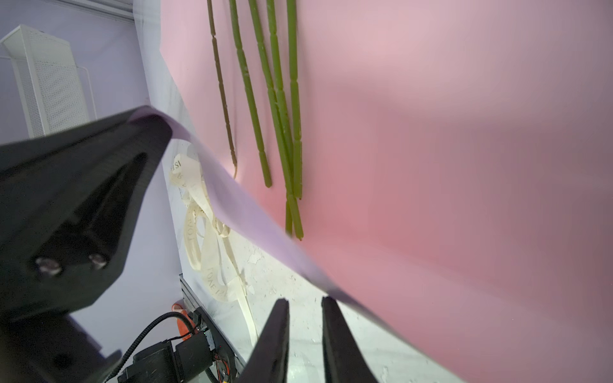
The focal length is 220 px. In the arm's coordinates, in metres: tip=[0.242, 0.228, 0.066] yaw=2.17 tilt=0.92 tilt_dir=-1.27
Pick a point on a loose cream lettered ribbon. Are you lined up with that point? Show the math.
Loose cream lettered ribbon: at (210, 260)
Where the gripper would land, going straight down: (366, 265)
Gap right in the picture ≈ -0.251 m
Gap up in the picture ≈ -0.108 m (measured in the arm's xy plane; from this camera angle, the point appears above the landing spot)
Picture right, in the arm's axes = (cos(yaw), sin(yaw)) = (cos(2.17), sin(2.17)) = (-0.564, 0.826)
Picture up, in the arm's axes = (-sin(yaw), cos(yaw)) = (-0.826, -0.564)
Move = gap right × picture right + gap up × picture up = -0.251 × (-0.564, 0.826) + (-0.108) × (-0.826, -0.564) = (0.231, -0.146) m
Goal = tip + move = (0.242, 0.228) + (0.231, -0.146) = (0.473, 0.082) m
Length of the move = √(0.231² + (-0.146)²) = 0.273 m
Lined up (within 0.02 m)? 0.273 ≥ 0.02, so no
